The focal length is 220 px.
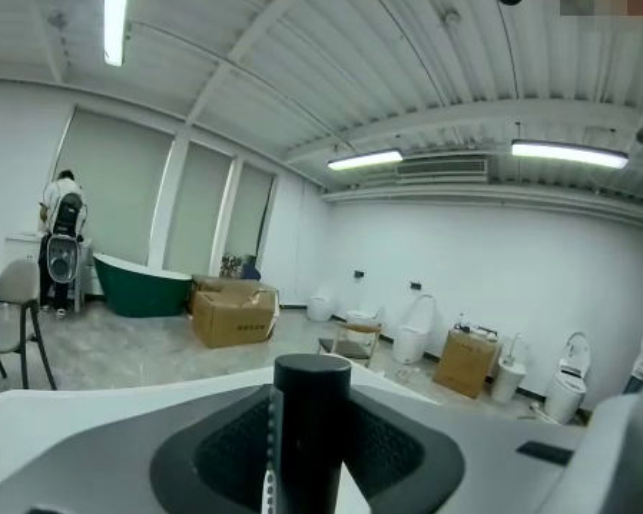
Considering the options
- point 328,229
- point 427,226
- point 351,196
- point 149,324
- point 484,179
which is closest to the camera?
point 149,324

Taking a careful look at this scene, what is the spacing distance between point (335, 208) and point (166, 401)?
15.808 ft

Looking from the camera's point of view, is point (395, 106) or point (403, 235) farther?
point (403, 235)

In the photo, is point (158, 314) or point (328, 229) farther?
point (328, 229)

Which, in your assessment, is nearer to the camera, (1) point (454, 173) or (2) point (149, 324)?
(2) point (149, 324)

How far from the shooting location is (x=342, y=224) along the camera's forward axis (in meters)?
4.791

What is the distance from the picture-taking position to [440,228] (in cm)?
340.5

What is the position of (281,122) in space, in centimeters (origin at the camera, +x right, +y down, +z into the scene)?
(-54.3, -195.1, 287.7)

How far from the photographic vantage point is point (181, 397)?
55.5 cm

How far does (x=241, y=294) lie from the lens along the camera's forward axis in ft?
7.731

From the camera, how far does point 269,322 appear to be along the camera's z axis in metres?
2.431

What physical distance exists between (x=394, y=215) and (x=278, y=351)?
312.7 cm

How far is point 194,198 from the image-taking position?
3.083 meters

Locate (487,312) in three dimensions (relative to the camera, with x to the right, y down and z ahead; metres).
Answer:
(2.414, 0.753, 2.710)

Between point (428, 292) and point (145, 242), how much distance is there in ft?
14.543

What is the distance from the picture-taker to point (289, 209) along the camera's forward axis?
14.049 feet

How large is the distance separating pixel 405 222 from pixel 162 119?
14.097 ft

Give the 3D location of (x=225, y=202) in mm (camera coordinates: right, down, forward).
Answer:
(-1570, -927, 3382)

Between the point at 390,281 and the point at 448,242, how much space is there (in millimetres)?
1193

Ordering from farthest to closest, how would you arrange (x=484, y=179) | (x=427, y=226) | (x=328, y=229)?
(x=328, y=229)
(x=427, y=226)
(x=484, y=179)

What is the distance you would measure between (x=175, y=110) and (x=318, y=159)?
95.50 inches

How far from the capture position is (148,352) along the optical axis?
4.827ft

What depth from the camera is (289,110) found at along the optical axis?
2.582 m
